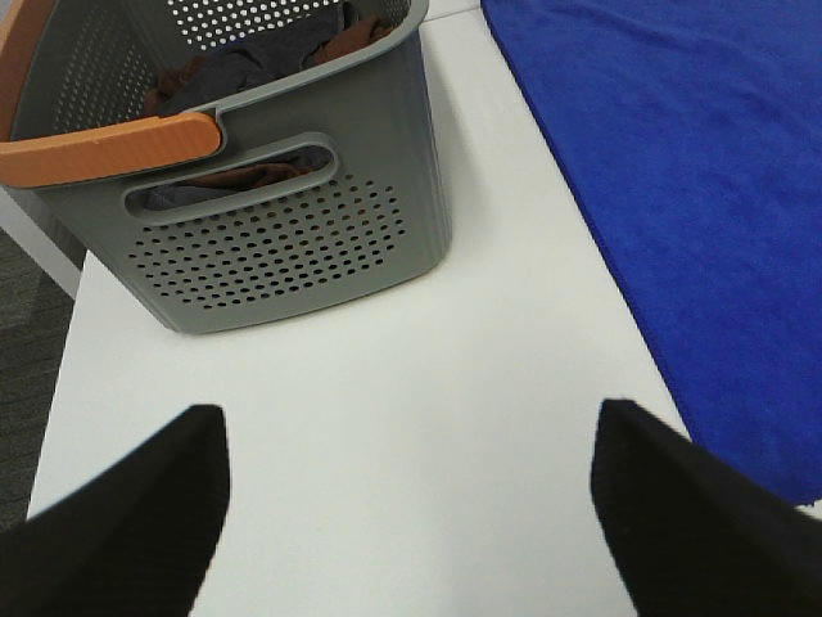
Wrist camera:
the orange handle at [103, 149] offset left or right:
Left 0.148 metres.
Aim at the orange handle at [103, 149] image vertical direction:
Up.
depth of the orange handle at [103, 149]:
0.317 metres.
